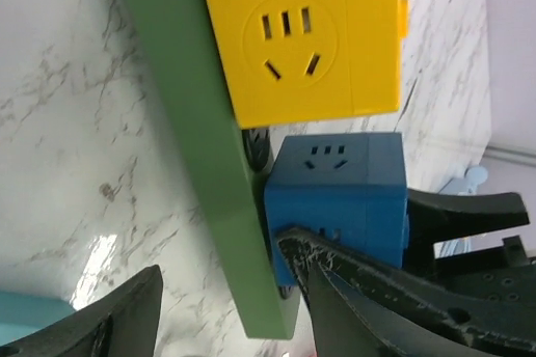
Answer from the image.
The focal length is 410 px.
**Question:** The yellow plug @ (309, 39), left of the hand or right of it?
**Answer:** For the yellow plug @ (309, 39), it's right.

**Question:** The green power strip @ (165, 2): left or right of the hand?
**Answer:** Left, no doubt.

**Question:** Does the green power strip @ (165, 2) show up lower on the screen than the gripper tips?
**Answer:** No.

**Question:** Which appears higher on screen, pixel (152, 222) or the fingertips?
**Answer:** Pixel (152, 222) is higher in the camera image.

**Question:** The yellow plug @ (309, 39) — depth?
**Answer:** 12.8 cm.

